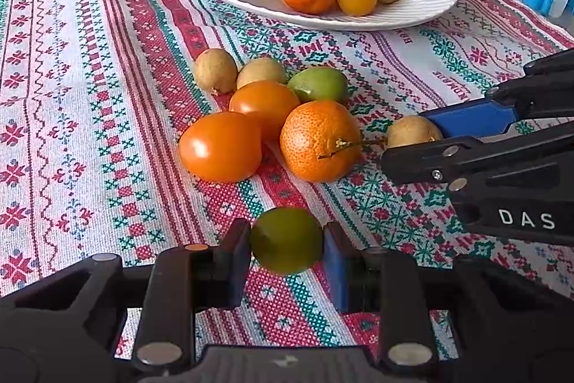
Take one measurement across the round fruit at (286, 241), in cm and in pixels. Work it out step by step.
Actual span ≈ 2.5 cm
Edges: (286, 207), (286, 276)
Span in pixels = 276 - 207 = 69 px
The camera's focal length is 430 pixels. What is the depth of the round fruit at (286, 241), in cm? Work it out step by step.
Distance = focal length * actual span / span in pixels = 430 * 2.5 / 69 = 15.6 cm
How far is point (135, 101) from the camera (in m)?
0.219
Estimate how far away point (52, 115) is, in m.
0.209
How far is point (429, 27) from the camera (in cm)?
31.0
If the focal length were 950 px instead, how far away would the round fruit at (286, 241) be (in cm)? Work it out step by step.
Distance = focal length * actual span / span in pixels = 950 * 2.5 / 69 = 34.4 cm
